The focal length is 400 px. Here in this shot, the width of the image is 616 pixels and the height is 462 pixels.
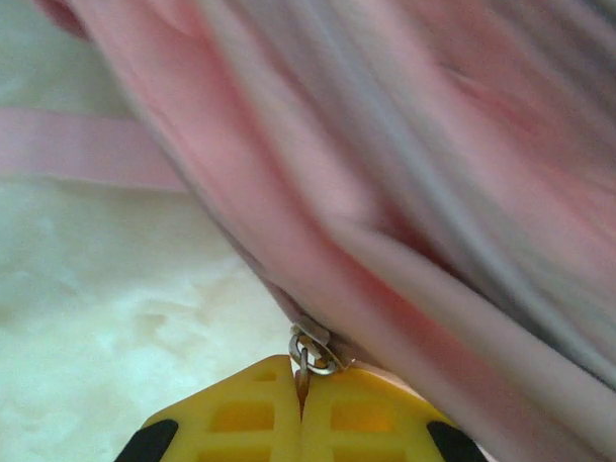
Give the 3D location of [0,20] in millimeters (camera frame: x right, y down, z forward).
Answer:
(-120, -82, 151)

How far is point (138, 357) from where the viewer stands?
0.528ft

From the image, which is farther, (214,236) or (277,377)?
(214,236)

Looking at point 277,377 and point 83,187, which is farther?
point 83,187

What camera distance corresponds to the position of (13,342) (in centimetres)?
14.7

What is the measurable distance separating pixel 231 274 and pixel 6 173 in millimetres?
96

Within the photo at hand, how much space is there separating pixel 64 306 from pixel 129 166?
0.203ft

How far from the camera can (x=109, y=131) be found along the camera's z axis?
16.2cm

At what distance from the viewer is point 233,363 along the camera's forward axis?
17.3 centimetres

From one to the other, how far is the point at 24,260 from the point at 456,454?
162mm

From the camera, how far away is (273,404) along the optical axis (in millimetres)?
70

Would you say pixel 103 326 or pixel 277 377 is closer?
pixel 277 377

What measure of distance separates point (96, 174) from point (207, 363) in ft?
0.301

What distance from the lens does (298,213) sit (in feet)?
0.311

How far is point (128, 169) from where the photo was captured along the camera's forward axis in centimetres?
16.4

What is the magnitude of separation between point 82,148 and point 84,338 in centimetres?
7.7

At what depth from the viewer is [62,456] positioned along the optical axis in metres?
0.150

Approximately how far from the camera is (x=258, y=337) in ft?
0.581

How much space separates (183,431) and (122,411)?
11.9cm

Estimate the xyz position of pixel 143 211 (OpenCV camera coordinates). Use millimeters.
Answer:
(-69, -8, 164)

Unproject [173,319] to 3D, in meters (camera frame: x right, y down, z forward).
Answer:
(-0.057, 0.038, 0.166)
